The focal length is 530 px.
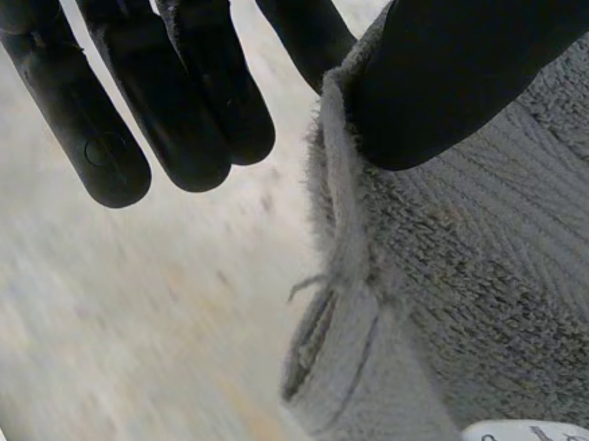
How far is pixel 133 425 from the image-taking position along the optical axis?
0.553 metres

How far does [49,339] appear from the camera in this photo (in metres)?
0.629

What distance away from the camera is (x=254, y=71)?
0.747m

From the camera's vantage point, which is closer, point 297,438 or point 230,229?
point 297,438

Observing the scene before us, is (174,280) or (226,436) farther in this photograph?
(174,280)

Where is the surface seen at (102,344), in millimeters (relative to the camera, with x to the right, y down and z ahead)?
(-224, 145, 607)

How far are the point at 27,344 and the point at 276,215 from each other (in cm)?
34.6

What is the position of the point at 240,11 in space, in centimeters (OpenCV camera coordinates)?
(-8.6, -33.0, 81.3)

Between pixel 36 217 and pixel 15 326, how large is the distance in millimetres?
159

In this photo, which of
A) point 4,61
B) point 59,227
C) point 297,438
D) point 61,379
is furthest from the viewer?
point 4,61

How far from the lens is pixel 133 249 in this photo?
2.162ft

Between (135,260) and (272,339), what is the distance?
212 mm

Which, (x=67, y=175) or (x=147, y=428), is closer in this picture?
(x=147, y=428)

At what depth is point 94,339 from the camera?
2.010 feet

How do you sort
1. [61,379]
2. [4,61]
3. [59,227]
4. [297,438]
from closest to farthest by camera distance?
[297,438]
[61,379]
[59,227]
[4,61]

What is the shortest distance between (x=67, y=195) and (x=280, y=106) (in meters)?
0.327

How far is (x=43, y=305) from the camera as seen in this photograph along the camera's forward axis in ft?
2.146

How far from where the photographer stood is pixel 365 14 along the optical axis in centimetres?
74.1

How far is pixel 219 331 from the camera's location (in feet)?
1.896

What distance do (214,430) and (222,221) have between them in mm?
238

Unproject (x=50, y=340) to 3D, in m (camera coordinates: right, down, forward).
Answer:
(-0.297, 0.147, 0.627)

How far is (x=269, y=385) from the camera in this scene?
21.17 inches

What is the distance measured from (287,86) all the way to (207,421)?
0.433 meters
